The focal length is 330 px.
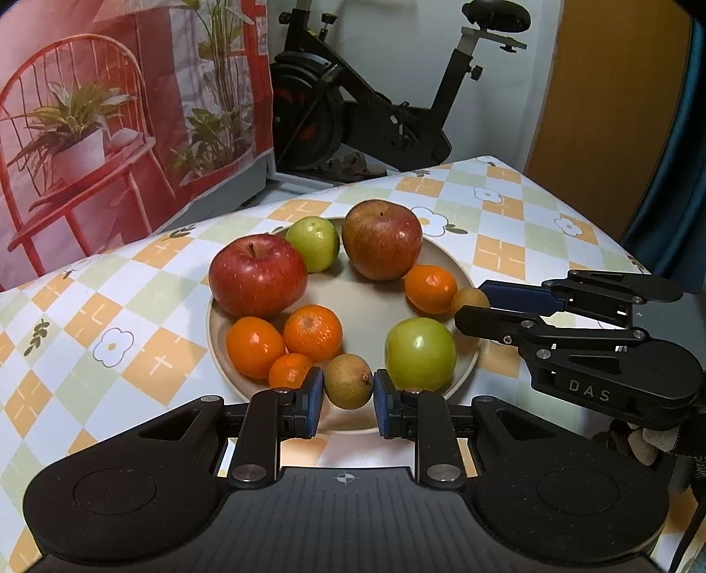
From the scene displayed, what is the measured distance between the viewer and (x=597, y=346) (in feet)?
0.401

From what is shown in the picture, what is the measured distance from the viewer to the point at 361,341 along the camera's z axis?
9.19 inches

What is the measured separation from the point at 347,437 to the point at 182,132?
2.954ft

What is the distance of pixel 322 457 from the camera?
0.180 m

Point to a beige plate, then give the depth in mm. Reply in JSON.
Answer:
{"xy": [362, 304], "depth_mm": 255}

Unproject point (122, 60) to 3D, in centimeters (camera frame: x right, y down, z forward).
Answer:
(-50.7, -54.2, 46.7)

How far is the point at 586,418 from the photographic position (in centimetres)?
18.5

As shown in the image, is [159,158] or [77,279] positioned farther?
[159,158]

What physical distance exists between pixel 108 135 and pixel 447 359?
0.811 m

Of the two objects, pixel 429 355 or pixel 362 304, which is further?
pixel 362 304

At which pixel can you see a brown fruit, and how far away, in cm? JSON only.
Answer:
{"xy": [349, 381], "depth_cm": 14.7}

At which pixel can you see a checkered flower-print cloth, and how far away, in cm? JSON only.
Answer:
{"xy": [133, 335], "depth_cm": 23.5}

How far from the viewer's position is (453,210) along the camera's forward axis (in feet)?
1.170

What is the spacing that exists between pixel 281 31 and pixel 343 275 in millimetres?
1166

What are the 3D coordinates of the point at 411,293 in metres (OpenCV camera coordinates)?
(0.048, -0.004, 0.238)

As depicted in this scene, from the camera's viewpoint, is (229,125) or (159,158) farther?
(229,125)

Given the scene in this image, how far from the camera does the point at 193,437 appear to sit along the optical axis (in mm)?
71

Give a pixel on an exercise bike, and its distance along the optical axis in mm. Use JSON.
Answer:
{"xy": [371, 102], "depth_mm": 920}

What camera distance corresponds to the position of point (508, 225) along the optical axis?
0.340 m

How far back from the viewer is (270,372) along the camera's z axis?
0.597ft

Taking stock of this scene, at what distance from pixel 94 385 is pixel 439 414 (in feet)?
0.839
